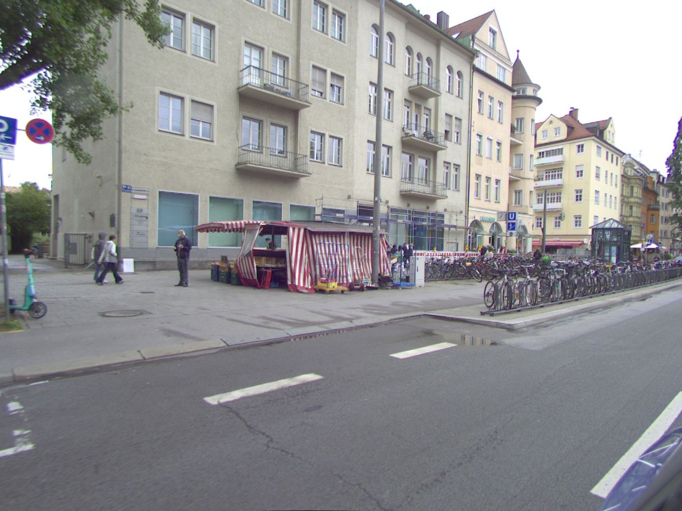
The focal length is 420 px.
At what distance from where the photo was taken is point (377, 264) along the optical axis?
1481 centimetres

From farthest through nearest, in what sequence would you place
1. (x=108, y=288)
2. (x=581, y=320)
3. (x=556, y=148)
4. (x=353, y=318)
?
1. (x=556, y=148)
2. (x=108, y=288)
3. (x=581, y=320)
4. (x=353, y=318)

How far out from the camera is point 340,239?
14446 millimetres

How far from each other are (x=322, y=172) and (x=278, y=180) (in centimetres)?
354

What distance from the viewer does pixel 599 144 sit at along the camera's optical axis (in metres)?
64.7

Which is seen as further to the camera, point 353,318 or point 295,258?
point 295,258

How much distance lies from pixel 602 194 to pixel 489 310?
222ft

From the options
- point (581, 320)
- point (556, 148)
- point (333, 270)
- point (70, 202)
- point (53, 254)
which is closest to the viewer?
point (581, 320)

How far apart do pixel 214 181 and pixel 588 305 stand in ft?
55.0

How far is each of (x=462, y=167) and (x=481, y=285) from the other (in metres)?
22.7

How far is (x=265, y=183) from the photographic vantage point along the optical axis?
23.3 m

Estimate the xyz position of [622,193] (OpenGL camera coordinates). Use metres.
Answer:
(46.35, 9.91, -73.59)

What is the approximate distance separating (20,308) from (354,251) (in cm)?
990

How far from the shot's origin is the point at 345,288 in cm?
1324

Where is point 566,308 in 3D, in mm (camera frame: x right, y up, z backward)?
(5602, -1282, -11037)

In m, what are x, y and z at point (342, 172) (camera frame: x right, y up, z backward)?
(0.09, 5.18, -27.59)

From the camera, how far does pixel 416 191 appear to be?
104 feet

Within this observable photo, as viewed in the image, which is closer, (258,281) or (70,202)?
(258,281)

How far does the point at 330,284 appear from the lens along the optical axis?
42.6ft

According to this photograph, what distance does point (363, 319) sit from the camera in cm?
871

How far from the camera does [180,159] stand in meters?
19.8

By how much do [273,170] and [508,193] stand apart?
2980cm

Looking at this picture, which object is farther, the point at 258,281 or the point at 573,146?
the point at 573,146
